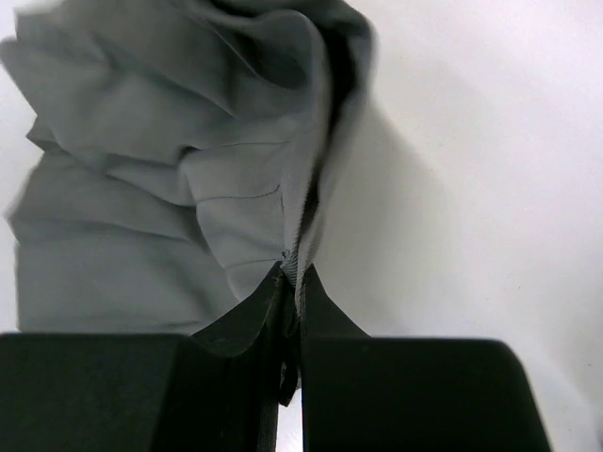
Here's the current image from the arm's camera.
Relative to the camera, the point at (20, 24) sits at a depth of 30 cm.
The range from the camera to the point at (195, 44) is 28 cm.
From the viewpoint of this photo, the point at (6, 282) is 34 cm away.
